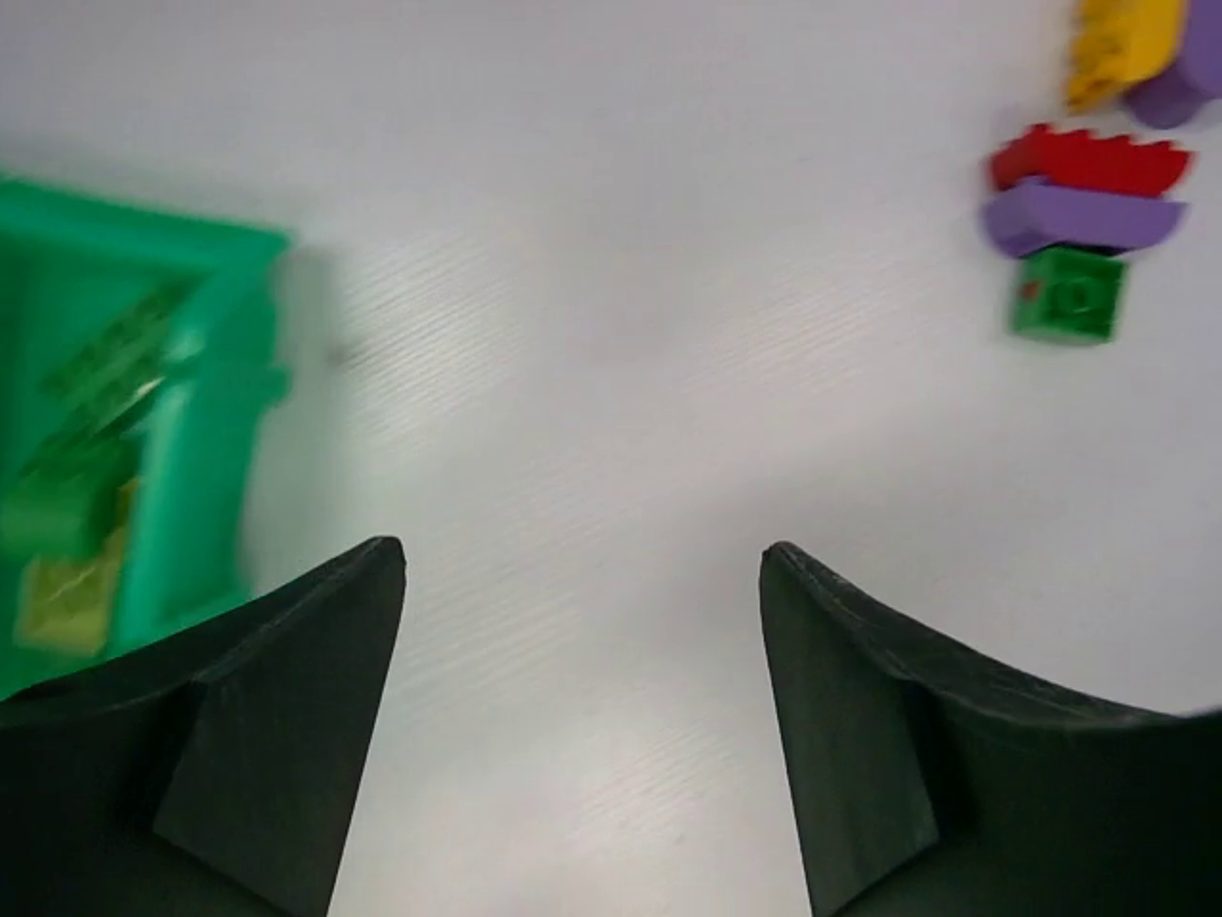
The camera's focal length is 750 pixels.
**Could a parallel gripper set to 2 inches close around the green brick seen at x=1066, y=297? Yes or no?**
yes

